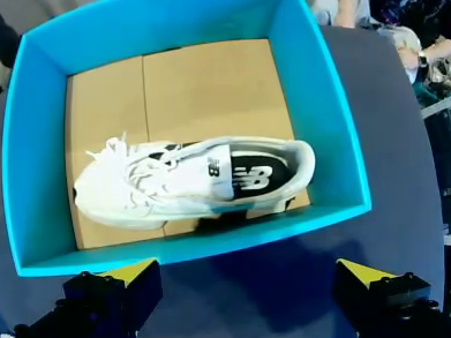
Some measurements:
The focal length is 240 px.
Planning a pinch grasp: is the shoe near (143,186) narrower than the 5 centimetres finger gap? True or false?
false

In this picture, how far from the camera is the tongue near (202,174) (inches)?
8.9 inches

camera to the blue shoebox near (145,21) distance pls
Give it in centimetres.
26.0 centimetres

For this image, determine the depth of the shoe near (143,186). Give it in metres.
0.234 metres

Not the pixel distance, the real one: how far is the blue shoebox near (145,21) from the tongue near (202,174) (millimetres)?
231 millimetres

